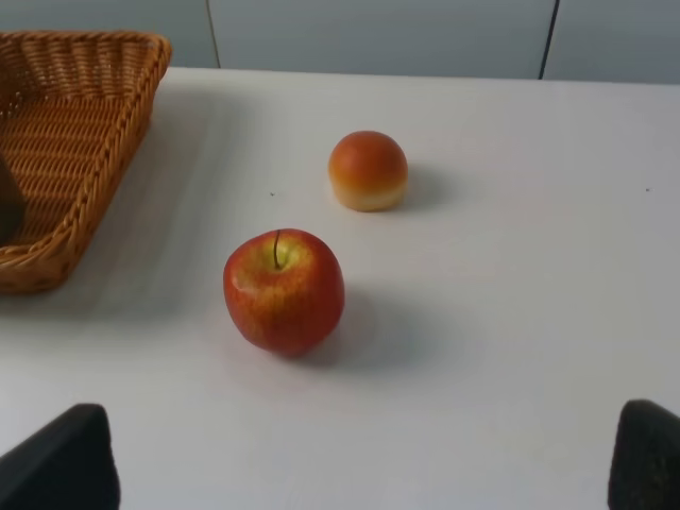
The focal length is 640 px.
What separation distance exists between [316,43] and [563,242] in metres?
0.448

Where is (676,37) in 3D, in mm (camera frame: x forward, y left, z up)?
(736, -387, 253)

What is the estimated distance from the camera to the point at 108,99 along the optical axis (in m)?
0.617

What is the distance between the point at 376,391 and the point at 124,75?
1.284 feet

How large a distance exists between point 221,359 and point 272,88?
32.5 centimetres

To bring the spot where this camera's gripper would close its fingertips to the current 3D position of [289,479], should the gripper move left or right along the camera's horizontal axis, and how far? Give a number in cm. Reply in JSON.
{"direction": "left", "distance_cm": 3.3}

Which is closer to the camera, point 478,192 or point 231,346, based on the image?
point 231,346

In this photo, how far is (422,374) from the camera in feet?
1.398

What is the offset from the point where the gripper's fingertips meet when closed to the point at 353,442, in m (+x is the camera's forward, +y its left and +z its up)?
(0.276, -0.005, -0.082)

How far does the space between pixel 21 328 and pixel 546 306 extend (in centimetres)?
37.5

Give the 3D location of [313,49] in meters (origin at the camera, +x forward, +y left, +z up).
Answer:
(0.815, 0.030, 0.266)

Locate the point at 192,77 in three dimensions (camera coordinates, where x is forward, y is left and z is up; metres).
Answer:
(0.671, 0.151, 0.190)

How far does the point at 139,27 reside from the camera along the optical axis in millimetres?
826

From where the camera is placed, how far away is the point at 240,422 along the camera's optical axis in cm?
40.7

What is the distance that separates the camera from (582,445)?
39.0cm

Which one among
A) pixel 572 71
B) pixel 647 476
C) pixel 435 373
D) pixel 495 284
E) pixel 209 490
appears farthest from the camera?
pixel 572 71

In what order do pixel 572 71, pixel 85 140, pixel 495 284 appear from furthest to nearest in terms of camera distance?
pixel 572 71
pixel 85 140
pixel 495 284

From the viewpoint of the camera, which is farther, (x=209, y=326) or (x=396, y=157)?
(x=396, y=157)

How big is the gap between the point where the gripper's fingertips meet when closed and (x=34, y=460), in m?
0.055

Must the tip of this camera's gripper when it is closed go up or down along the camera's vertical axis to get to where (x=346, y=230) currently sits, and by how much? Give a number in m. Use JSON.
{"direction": "up", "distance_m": 0.054}

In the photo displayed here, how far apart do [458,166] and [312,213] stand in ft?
0.456

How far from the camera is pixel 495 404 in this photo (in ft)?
1.346

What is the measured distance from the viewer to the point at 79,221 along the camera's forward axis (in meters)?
0.434

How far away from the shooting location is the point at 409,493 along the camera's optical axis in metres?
0.374

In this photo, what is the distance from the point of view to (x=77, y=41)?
59.7 centimetres

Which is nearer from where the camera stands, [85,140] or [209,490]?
[209,490]

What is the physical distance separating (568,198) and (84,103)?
0.451 metres
